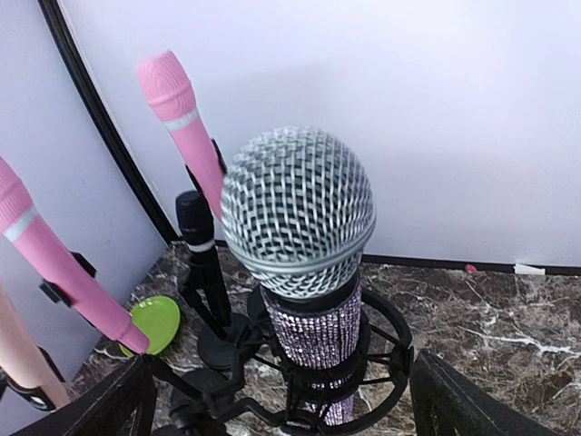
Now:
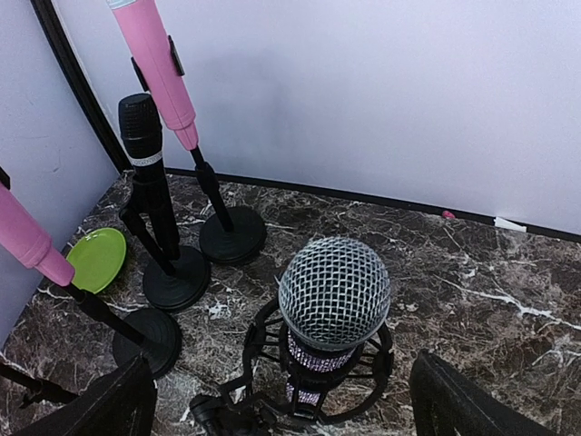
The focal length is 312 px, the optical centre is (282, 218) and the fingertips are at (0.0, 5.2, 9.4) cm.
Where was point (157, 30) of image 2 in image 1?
[205, 144]
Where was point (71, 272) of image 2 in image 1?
[146, 342]
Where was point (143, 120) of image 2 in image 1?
[198, 214]
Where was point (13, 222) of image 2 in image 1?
[99, 303]
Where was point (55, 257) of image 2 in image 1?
[133, 331]
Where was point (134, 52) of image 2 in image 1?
[188, 161]
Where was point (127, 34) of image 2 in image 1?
[181, 148]
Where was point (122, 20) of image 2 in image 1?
[177, 138]
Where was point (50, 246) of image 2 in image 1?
[130, 322]
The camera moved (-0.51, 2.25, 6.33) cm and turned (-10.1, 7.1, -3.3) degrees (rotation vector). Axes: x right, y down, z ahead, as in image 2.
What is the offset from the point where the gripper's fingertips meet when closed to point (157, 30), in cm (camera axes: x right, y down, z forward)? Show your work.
Same point in image 1: (205, 144)
Lens distortion: too large to triangulate
Estimated depth ≈ 20.4 cm
Right of the camera ≈ -10.0 cm
Down from the camera ≈ -15.0 cm
Offset = (right, down, depth) − fingertips = (-10.0, -15.0, 20.4) − (0.0, 5.2, 9.4) = (-10.0, -20.2, 11.0) cm
Between the fingers? no
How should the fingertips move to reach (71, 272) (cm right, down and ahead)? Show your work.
Same point in image 1: (146, 342)
Lens distortion: too large to triangulate
Estimated depth ≈ 21.0 cm
Right of the camera ≈ -17.1 cm
Down from the camera ≈ 4.4 cm
Offset = (right, down, depth) − fingertips = (-17.1, 4.4, 21.0) − (0.0, 5.2, 9.4) = (-17.1, -0.8, 11.6) cm
Between the fingers? no
